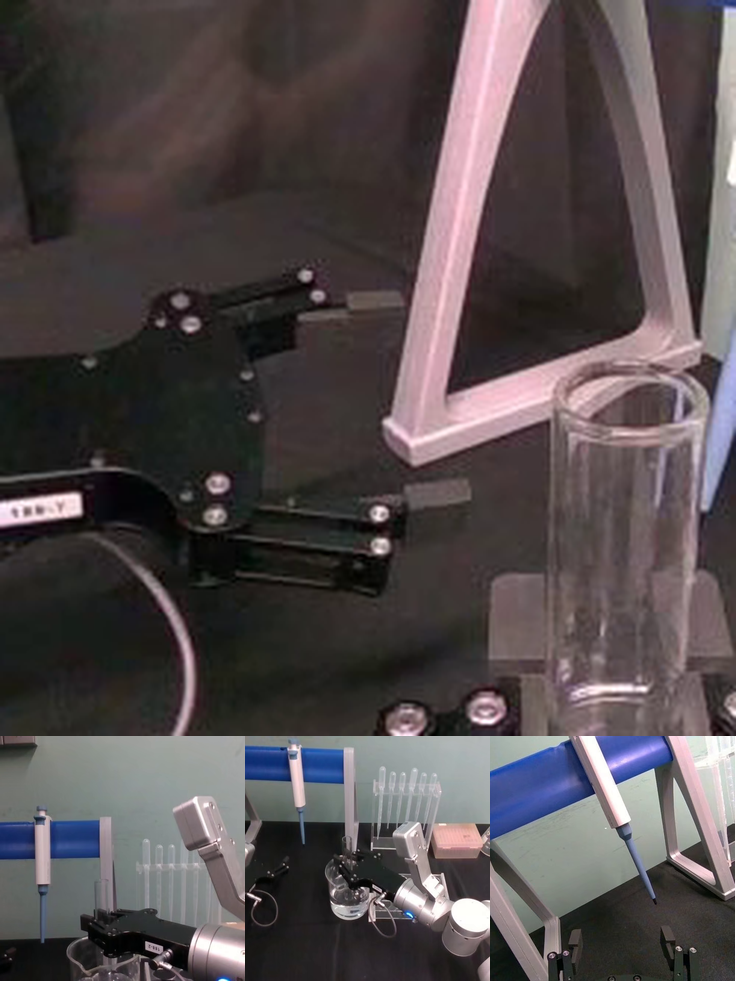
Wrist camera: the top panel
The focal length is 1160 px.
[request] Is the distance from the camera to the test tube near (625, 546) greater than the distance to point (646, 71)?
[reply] no
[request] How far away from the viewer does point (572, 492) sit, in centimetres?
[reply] roughly 13.1 cm
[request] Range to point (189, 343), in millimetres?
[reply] roughly 347 mm
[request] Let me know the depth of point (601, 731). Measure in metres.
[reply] roughly 0.139 m
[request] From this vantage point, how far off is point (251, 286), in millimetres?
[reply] roughly 372 mm
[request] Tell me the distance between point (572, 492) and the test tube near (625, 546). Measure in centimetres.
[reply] roughly 0.8 cm
